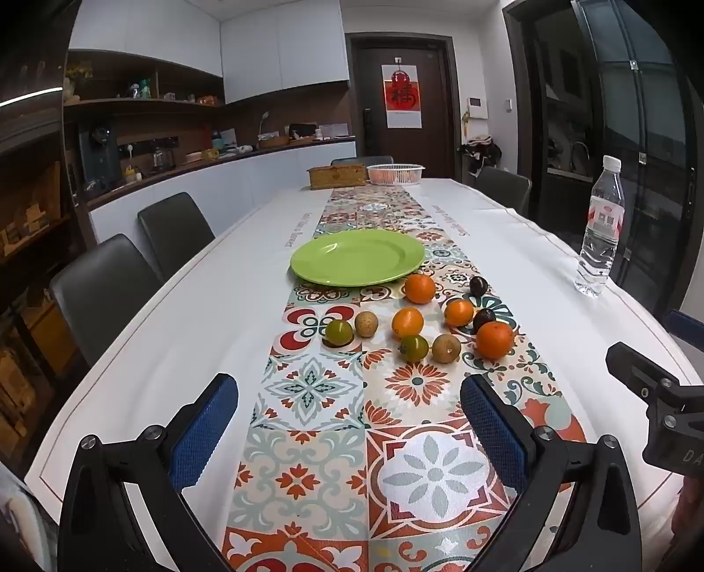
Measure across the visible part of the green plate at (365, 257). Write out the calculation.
Actual size ≈ 21.6 cm
Opposite edges: (290, 264), (424, 251)
Apparent size = √((424 − 290)² + (264 − 251)²) = 135 px
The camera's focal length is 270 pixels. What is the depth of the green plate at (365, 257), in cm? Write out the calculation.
Distance from the camera = focal length × actual size ÷ apparent size = 270 × 21.6 ÷ 135 = 43.2 cm
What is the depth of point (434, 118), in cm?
206.9
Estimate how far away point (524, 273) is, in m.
0.382
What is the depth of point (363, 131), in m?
2.133
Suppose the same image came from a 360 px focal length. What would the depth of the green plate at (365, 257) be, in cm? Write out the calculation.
Distance from the camera = focal length × actual size ÷ apparent size = 360 × 21.6 ÷ 135 = 57.6 cm
